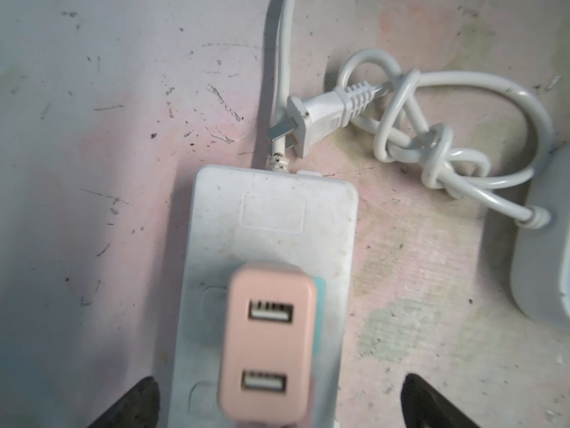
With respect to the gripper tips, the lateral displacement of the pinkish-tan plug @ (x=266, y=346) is 4mm left.
